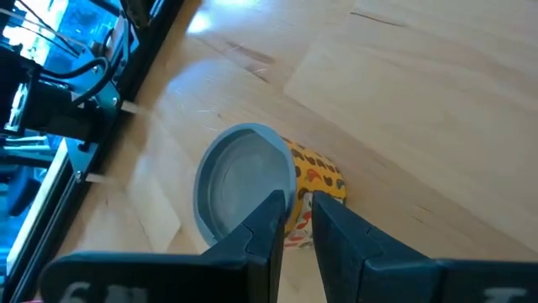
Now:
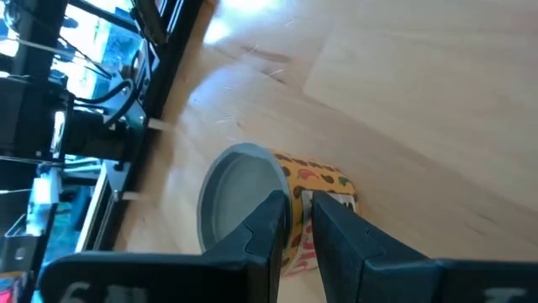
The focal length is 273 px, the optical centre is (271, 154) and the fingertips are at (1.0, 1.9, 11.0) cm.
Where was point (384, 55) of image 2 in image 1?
[362, 70]
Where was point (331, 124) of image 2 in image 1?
[310, 125]
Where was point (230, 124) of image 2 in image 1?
[211, 114]
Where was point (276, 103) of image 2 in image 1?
[258, 100]
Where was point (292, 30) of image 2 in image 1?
[278, 34]
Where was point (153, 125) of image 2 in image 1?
[126, 108]
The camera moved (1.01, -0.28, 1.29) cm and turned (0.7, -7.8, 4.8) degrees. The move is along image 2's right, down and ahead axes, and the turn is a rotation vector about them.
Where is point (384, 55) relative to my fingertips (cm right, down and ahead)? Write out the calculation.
Match in image 1: (362, 70)
Lens distortion: small, but there's too little parallax to triangulate reliably
Estimated depth ≈ 12.9 cm
Right of the camera = (x − centre x) × depth / focal length = (384 − 271) × 12.9 / 273 = 5.3 cm
Down from the camera = (y − centre y) × depth / focal length = (55 − 154) × 12.9 / 273 = -4.7 cm
From the fingertips = (right, down, depth) − fingertips = (5.3, -4.7, 12.9) − (1.0, 1.9, 11.0) = (4.3, -6.6, 1.9) cm
Between the fingers? no
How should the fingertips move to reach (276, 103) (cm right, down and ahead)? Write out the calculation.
Match in image 1: (258, 100)
Lens distortion: small
With the camera's turn undone = (258, 100) rotated by (-0.7, 7.8, -4.8) degrees = (291, 103)
Shift in x = 291 − 276 = 15 px
Pixels from centre = 291 − 271 = 20 px
Depth = (focal length × move right − pixels from centre × move ahead) / shift = (273 × 1.01 − 20 × 1.29) / 15 = (275.73 − 25.8) / 15 = 249.93 / 15 = 16.7 cm
Right of the camera = (x − centre x) × depth / focal length = (276 − 271) × 16.7 / 273 = 0.3 cm
Down from the camera = (y − centre y) × depth / focal length = (103 − 154) × 16.7 / 273 = -3.1 cm
From the fingertips = (right, down, depth) − fingertips = (0.3, -3.1, 16.7) − (1.0, 1.9, 11.0) = (-0.7, -5.0, 5.7) cm
Between the fingers? no
